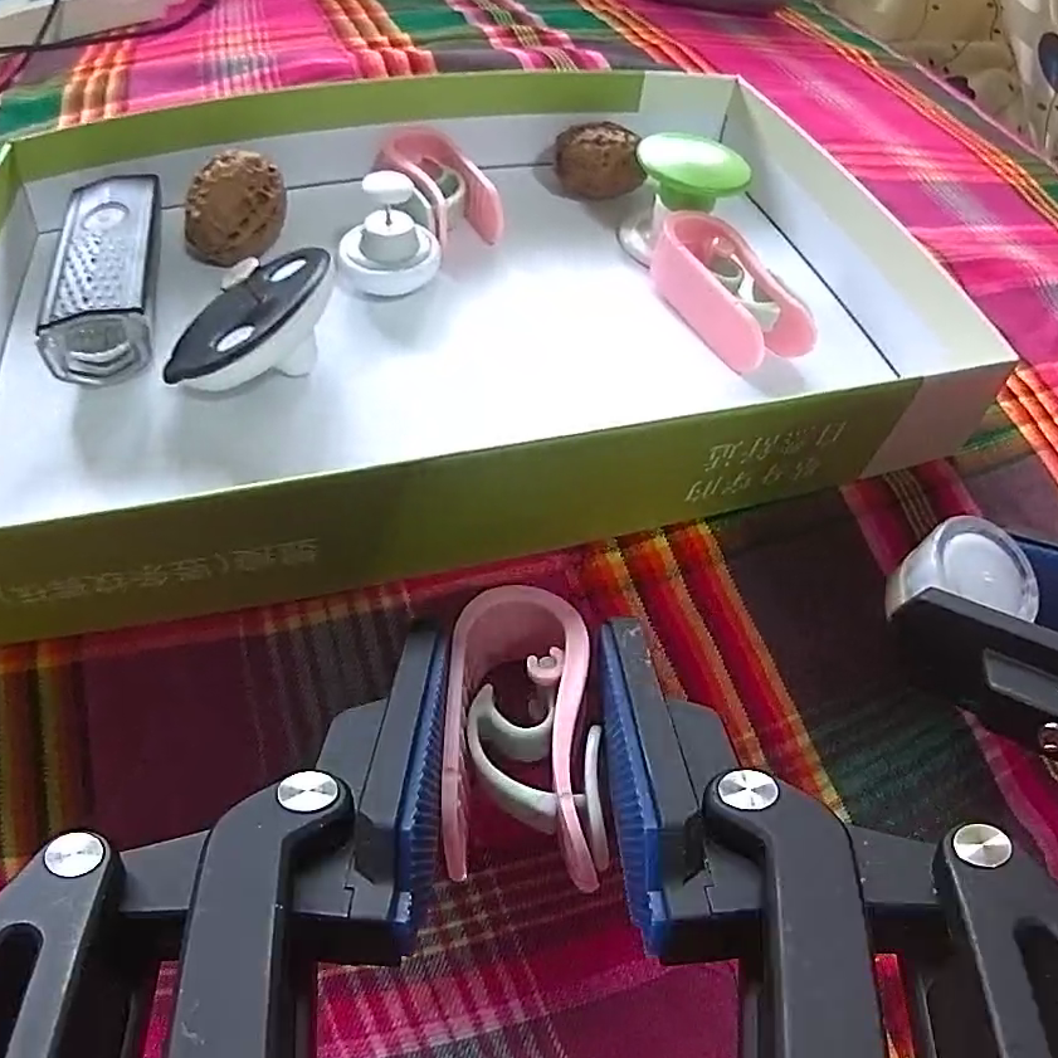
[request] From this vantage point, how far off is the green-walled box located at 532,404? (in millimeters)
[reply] About 177mm.
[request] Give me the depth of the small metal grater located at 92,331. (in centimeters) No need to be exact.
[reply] 15cm, roughly.
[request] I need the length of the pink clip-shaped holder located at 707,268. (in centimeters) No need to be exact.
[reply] Best guess, 5cm.
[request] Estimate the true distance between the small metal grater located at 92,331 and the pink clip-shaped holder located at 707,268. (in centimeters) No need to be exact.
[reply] Close to 16cm.
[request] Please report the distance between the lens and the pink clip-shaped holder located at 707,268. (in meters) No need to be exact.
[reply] I'd say 0.20m.
